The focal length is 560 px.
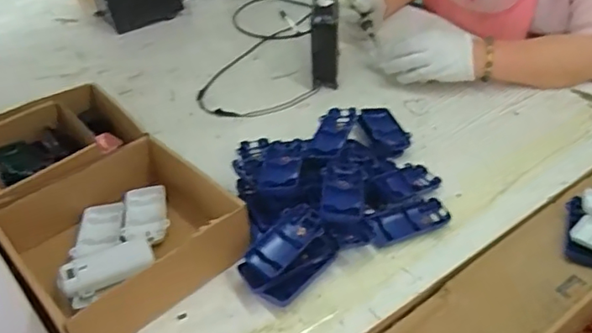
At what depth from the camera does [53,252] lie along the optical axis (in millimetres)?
669

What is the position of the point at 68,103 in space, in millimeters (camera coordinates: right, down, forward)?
(-316, -87, 788)

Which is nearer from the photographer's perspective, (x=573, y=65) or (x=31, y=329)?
(x=31, y=329)

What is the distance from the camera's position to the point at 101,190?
2.219 ft

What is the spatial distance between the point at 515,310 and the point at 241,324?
0.900 ft

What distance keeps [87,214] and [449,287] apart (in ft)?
1.39

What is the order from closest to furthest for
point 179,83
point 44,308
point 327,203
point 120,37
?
point 44,308 → point 327,203 → point 179,83 → point 120,37

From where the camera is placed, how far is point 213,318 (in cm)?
56.6

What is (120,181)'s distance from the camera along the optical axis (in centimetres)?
68.9

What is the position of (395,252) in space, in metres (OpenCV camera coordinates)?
(0.110, 0.096, 0.615)

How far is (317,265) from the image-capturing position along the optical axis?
0.59 metres

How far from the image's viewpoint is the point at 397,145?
74.3cm

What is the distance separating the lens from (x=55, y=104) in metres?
0.76

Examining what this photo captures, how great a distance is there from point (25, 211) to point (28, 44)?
558 millimetres

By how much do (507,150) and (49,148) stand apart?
60.7 centimetres

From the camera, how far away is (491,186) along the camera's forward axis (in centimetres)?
69.3

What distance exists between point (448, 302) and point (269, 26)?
670 millimetres

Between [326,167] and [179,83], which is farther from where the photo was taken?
[179,83]

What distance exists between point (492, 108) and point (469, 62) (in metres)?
0.08

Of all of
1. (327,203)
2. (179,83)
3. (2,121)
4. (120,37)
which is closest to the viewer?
(327,203)

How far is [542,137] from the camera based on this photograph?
75.5 centimetres

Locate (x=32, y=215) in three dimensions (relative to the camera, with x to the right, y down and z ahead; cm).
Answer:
(-29.4, 5.5, 63.3)

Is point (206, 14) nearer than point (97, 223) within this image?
No
